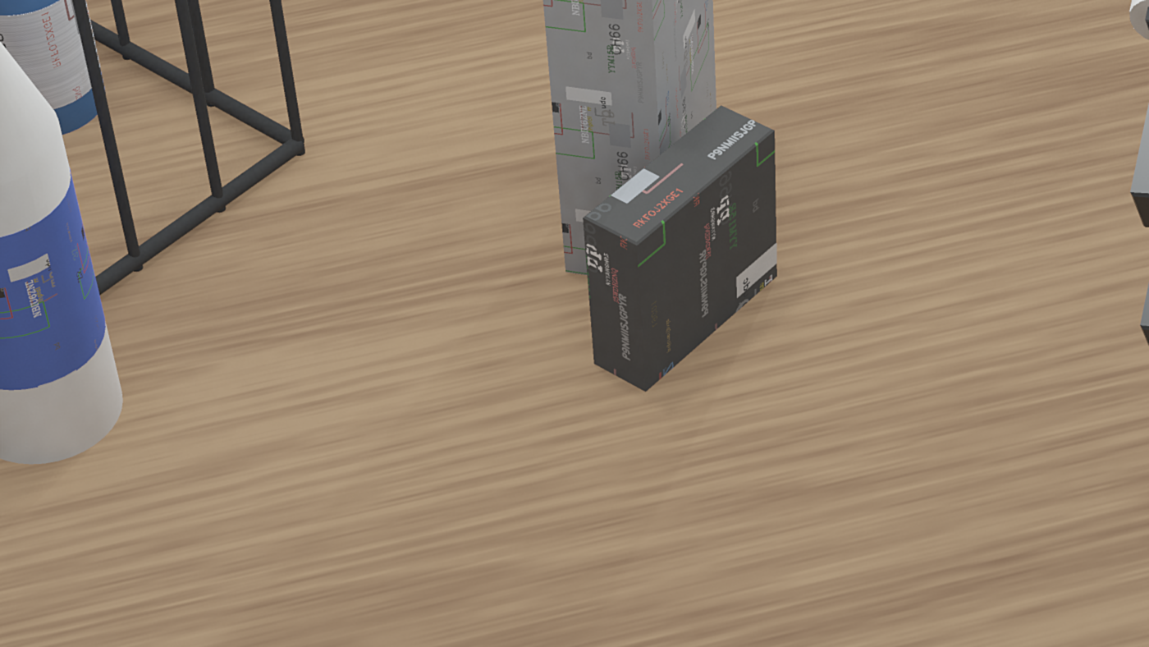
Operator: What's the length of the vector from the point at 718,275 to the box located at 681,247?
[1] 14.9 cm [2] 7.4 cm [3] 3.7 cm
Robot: 3
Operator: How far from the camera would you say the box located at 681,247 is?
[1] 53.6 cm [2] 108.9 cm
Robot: 2
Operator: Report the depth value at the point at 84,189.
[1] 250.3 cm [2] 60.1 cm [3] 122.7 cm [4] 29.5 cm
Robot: 3
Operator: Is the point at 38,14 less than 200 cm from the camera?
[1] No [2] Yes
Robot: 2
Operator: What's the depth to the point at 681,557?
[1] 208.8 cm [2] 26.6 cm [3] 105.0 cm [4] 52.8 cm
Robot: 3
